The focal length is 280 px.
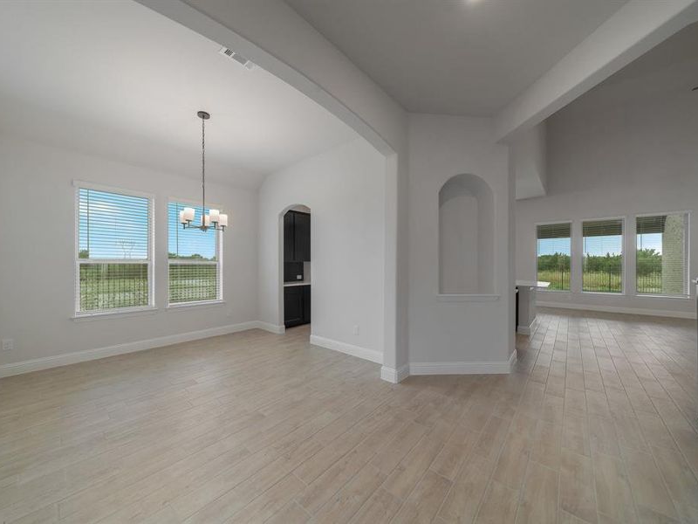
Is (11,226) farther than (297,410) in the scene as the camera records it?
Yes

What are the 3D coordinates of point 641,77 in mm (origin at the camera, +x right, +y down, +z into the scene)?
(5373, -3387, 5206)

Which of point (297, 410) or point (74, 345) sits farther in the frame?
point (74, 345)

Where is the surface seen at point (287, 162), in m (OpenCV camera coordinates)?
(-1.07, -1.72, 4.88)

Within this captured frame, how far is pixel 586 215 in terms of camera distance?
7108 mm

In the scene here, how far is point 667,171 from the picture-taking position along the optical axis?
614 centimetres

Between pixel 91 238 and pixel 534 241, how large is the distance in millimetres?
9732

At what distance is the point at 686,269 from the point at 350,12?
8.47 metres

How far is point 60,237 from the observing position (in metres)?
3.63

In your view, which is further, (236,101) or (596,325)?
(596,325)

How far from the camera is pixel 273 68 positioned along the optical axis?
1863 mm

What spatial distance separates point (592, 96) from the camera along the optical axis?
611 centimetres

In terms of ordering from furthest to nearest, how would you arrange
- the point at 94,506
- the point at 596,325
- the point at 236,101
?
the point at 596,325 → the point at 236,101 → the point at 94,506

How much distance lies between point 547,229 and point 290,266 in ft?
23.0

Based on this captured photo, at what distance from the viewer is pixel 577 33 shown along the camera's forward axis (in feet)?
6.74

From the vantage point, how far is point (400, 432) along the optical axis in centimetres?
217

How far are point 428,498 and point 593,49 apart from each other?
3170 mm

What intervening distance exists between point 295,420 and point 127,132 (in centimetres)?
405

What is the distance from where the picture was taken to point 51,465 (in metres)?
1.83

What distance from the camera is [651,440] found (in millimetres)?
2040

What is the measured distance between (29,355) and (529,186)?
9340 millimetres

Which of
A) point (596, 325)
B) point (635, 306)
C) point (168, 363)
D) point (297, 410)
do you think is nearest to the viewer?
point (297, 410)

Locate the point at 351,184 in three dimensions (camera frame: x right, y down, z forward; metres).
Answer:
(0.03, -1.12, 4.08)
